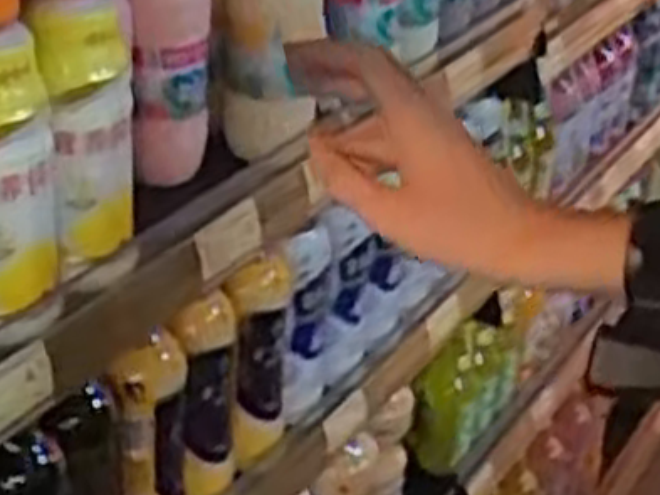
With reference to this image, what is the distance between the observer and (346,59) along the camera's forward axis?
700 mm

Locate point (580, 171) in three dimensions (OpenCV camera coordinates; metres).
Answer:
(0.302, -0.091, 1.521)

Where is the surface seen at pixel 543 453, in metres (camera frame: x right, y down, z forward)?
(0.289, 0.280, 1.714)

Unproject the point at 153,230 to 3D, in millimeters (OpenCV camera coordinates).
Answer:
(-102, -10, 722)

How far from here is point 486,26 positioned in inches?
43.03

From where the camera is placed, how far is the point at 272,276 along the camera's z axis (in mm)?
928

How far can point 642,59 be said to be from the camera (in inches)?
65.04

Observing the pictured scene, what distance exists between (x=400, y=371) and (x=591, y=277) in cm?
51.9

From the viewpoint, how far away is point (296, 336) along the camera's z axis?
39.10 inches

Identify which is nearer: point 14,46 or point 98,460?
point 14,46

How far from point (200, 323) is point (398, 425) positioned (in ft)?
1.561

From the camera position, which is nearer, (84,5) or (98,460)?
(84,5)

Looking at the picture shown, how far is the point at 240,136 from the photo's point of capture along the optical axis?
853 millimetres

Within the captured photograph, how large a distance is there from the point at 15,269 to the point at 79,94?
3.86 inches

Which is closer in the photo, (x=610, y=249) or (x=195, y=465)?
(x=610, y=249)

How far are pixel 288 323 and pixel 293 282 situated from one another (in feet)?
0.109

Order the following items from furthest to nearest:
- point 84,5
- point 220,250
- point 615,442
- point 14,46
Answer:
point 615,442, point 220,250, point 84,5, point 14,46

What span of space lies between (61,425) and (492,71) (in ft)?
1.769

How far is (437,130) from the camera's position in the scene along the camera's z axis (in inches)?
23.39

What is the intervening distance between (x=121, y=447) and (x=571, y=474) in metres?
1.130

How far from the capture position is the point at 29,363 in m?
0.653

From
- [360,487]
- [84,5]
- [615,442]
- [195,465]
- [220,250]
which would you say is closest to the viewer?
[84,5]

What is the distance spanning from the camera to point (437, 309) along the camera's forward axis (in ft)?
3.937
